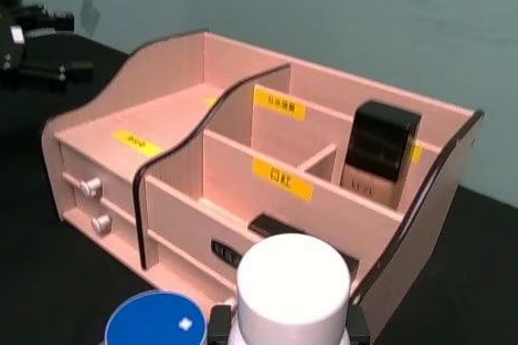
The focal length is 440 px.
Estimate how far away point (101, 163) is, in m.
0.32
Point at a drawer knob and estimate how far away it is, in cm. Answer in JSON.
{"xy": [101, 223], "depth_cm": 35.1}
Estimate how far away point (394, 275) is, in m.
0.26
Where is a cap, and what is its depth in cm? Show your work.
Location: (293, 276)
Endpoints: (237, 293), (346, 305)
Apparent size = √((346 − 237)² + (305 − 293)²) = 110 px
Real size ≈ 3.1 cm
Distance = focal length × real size ÷ apparent size = 440 × 3.1 ÷ 110 = 12.4 cm
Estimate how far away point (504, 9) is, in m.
0.41
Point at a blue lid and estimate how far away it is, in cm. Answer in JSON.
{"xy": [155, 323], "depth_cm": 23.7}
